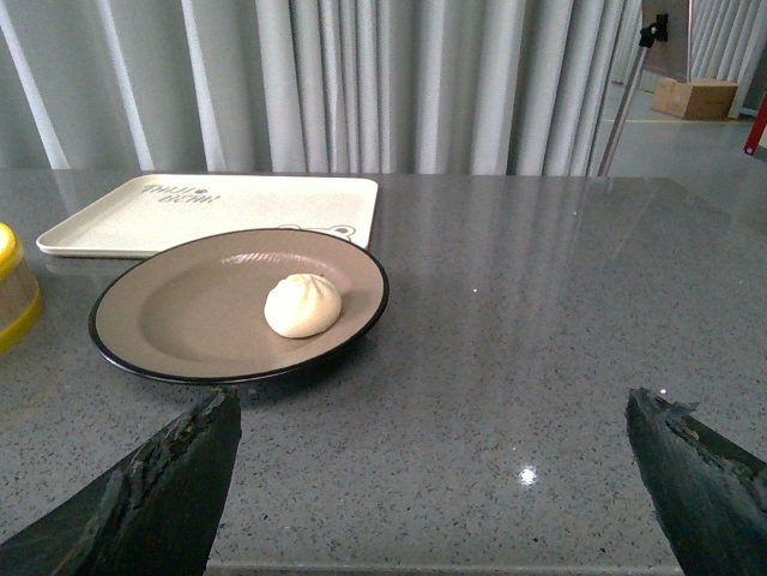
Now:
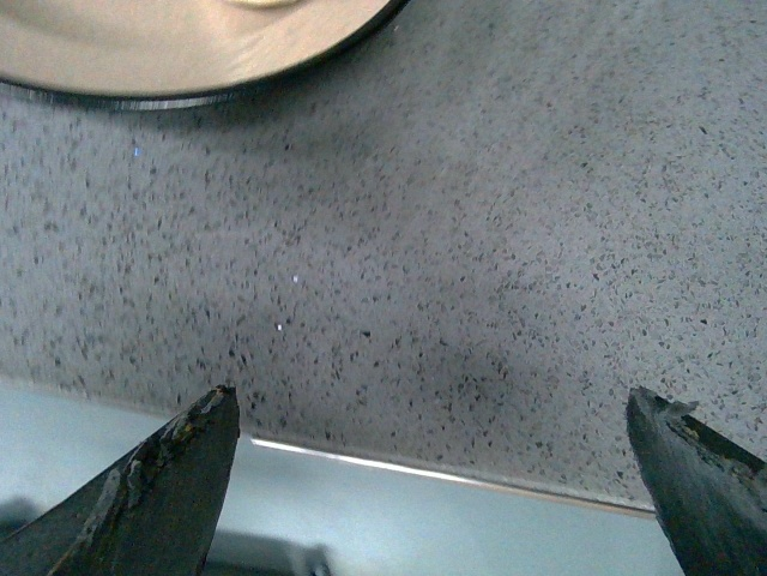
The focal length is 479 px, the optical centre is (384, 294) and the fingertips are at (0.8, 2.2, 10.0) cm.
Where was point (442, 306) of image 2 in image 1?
[443, 469]
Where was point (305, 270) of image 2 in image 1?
[351, 464]
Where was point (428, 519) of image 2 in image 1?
out of view
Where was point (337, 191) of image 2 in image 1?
[362, 420]
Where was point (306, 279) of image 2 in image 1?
[352, 469]
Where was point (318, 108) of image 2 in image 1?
[342, 382]
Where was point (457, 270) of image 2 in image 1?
[446, 447]
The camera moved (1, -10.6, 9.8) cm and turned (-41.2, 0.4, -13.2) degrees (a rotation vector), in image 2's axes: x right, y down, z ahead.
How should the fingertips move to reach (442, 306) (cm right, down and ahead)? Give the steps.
Match in image 1: (443, 469)
Lens distortion: small
With the camera's turn undone = (443, 469) rotated by (41.2, -0.4, 13.2) degrees = (439, 121)
Disparity in y = 121 - 306 = -185 px
Pixels from centre = 121 - 294 = -173 px
Depth = (focal length · move down - pixels from centre · move ahead) / disparity = (479 · (-10.6) - (-173) · 9.8) / (-185) = (-5077.4 - (-1695.4)) / (-185) = -3382 / (-185) = 18.3 cm
Right of the camera = (x - centre x) · depth / focal length = (442 - 384) · 18.3 / 479 = 2.2 cm
Down from the camera = (y - centre y) · depth / focal length = (306 - 294) · 18.3 / 479 = 0.5 cm
Offset = (right, down, depth) - fingertips = (2.2, 0.5, 18.3) - (0.8, 2.2, 10.0) = (1.4, -1.7, 8.3) cm
If I closed now, would that point be between the fingertips? no
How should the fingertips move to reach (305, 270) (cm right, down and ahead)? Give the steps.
Match in image 1: (351, 464)
Lens distortion: small
With the camera's turn undone = (351, 464) rotated by (41.2, -0.4, 13.2) degrees = (350, 94)
Disparity in y = 94 - 270 = -176 px
Pixels from centre = 94 - 294 = -200 px
Depth = (focal length · move down - pixels from centre · move ahead) / disparity = (479 · (-10.6) - (-200) · 9.8) / (-176) = (-5077.4 - (-1960)) / (-176) = -3117.4 / (-176) = 17.7 cm
Right of the camera = (x - centre x) · depth / focal length = (305 - 384) · 17.7 / 479 = -2.9 cm
Down from the camera = (y - centre y) · depth / focal length = (270 - 294) · 17.7 / 479 = -0.9 cm
Offset = (right, down, depth) - fingertips = (-2.9, -0.9, 17.7) - (0.8, 2.2, 10.0) = (-3.7, -3.1, 7.7) cm
If I closed now, would that point be between the fingertips? no
